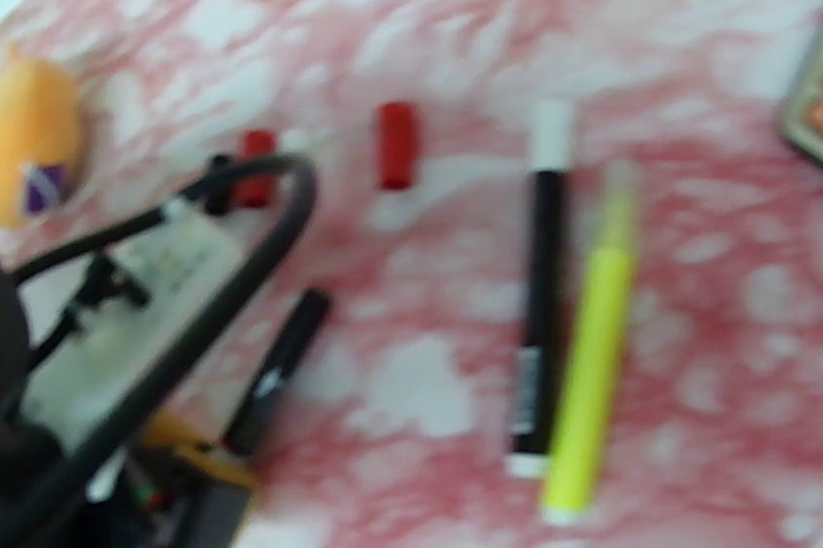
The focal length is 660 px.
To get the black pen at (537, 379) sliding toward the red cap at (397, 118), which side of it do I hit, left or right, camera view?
Right

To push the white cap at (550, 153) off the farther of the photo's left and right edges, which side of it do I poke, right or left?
Right

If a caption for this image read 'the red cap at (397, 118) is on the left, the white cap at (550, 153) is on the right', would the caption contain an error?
No

